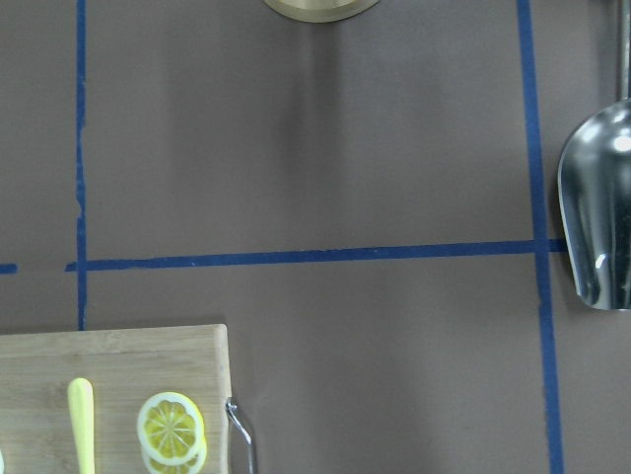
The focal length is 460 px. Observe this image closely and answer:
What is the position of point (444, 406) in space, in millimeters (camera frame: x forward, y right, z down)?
(362, 101, 135)

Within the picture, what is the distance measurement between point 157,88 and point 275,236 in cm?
18.1

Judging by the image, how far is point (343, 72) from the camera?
0.391 metres

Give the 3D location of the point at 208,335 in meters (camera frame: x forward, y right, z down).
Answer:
(0.387, -0.092, 0.085)

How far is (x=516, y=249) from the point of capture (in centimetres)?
35.8

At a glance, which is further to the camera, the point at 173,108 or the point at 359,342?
the point at 173,108

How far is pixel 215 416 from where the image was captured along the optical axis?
380mm

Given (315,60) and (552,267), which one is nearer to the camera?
(552,267)

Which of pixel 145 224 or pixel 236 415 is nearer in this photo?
pixel 236 415

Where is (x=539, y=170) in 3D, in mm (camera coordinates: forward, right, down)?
(357, 175, -51)

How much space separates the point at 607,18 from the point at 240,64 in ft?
0.990

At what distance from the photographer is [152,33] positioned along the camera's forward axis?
0.429 metres

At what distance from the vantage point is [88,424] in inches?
15.55

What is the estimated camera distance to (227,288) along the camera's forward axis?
0.402 meters

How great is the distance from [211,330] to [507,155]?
0.281m

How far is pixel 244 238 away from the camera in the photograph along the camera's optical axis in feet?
1.316

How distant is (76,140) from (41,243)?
0.105 meters

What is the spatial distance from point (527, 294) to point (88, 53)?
0.454m

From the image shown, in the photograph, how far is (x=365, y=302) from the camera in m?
0.378

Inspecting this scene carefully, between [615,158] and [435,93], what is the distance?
14.1 cm

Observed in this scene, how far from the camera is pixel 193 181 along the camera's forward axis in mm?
413
